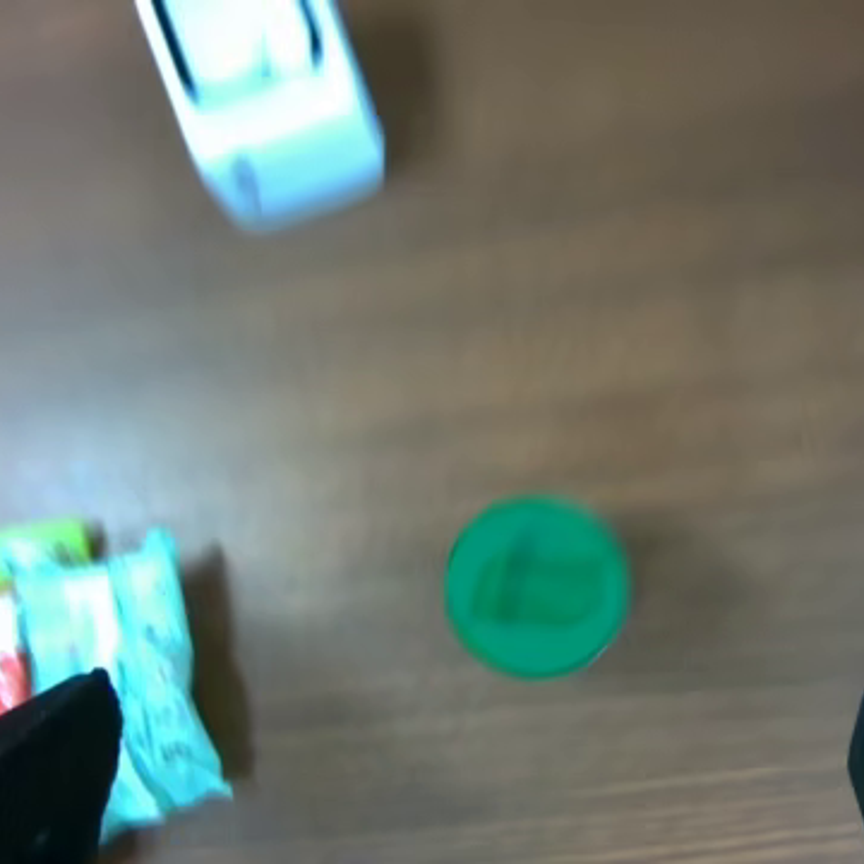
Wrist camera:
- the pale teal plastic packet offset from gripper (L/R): 17.1 cm left
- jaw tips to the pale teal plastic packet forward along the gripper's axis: 20.7 cm
